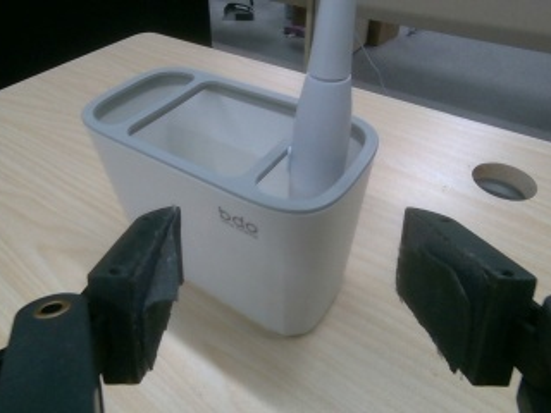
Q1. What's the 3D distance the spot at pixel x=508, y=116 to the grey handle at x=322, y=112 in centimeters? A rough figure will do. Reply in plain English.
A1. About 175 centimeters.

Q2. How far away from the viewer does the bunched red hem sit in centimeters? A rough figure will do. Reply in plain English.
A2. I don't see a bunched red hem.

